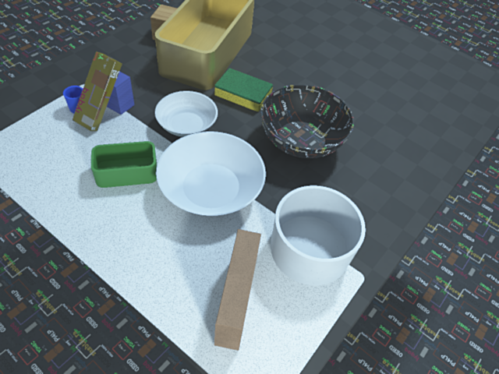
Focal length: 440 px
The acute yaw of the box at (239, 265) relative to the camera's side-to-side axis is 80°.
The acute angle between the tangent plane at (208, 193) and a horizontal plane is 0°.
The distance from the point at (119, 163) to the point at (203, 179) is 14.3 cm.
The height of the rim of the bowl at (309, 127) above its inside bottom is 5.8 cm.
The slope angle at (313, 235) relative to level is 0°.
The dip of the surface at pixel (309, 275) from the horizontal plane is 88°.
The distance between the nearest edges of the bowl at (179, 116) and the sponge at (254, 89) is 4.6 cm.
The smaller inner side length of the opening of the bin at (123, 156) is 5.0 cm.
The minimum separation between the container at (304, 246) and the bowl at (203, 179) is 4.3 cm.
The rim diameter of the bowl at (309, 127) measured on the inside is 15.8 cm.
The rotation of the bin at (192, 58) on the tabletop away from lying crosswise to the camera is 69°.
